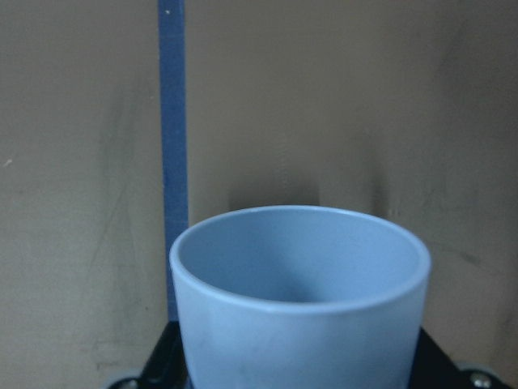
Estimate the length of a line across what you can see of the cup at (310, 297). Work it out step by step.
Physical size ≈ 8.5 cm
Edge pixels: (176, 297), (424, 297)
Apparent size = 424 − 176 = 248 px
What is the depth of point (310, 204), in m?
0.163
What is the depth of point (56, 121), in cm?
15.2
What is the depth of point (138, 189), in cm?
15.7
